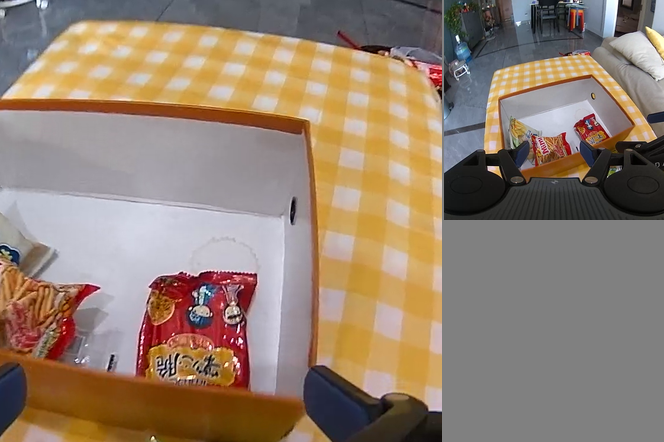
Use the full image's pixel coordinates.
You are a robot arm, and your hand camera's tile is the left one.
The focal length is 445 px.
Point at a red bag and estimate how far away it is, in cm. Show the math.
Location: (200, 327)
Endpoints: (141, 323), (246, 330)
Size in pixels = √((246 − 141)² + (330 − 323)²) = 105 px
Physical size ≈ 7.4 cm
Depth = focal length × physical size / size in pixels = 445 × 7.4 / 105 = 31.4 cm
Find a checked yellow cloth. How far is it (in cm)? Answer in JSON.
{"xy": [380, 173], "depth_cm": 42.2}
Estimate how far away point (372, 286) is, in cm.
34.8
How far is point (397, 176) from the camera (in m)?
0.419
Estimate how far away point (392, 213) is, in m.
0.392
